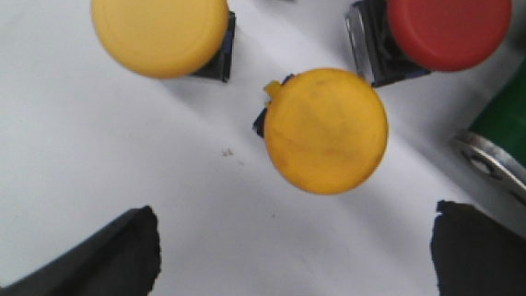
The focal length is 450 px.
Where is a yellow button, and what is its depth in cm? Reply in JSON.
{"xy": [160, 11], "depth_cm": 12.9}
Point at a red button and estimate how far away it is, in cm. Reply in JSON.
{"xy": [449, 6], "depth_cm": 13.8}
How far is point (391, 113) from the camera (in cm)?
21.4
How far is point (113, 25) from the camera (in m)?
0.128
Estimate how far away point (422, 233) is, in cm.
21.7
